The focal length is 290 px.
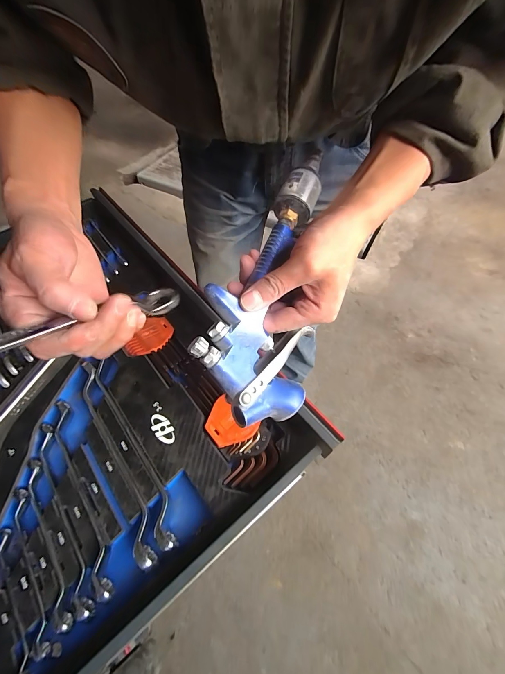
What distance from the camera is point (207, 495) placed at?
0.294 m

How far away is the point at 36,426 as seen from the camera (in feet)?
1.091

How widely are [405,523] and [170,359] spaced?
0.911 metres

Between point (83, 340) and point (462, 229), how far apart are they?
2.109 meters

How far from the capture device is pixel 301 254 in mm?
217

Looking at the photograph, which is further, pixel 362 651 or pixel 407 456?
pixel 407 456

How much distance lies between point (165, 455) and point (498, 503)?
1131mm

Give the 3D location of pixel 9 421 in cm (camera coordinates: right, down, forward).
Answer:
(-28.4, 9.8, 34.2)

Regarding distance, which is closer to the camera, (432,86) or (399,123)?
(432,86)

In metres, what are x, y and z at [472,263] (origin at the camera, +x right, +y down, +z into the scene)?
(1.147, -0.382, 1.532)

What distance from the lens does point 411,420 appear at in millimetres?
1057

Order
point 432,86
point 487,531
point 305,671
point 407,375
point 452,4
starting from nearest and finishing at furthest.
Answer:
point 452,4
point 432,86
point 305,671
point 487,531
point 407,375

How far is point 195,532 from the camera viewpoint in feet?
0.955

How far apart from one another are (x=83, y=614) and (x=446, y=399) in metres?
1.249

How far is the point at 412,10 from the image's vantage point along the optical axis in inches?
7.15

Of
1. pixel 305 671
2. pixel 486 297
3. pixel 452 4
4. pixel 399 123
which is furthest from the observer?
pixel 486 297

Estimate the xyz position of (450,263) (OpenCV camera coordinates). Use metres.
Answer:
(1.038, -0.382, 1.535)

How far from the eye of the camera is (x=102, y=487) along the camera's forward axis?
11.70 inches

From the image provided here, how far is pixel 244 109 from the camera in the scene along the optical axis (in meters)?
0.245

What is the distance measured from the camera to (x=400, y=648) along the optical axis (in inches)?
28.48

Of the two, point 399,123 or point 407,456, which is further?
point 407,456

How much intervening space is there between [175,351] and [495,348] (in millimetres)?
1429

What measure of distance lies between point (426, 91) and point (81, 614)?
50.5 centimetres
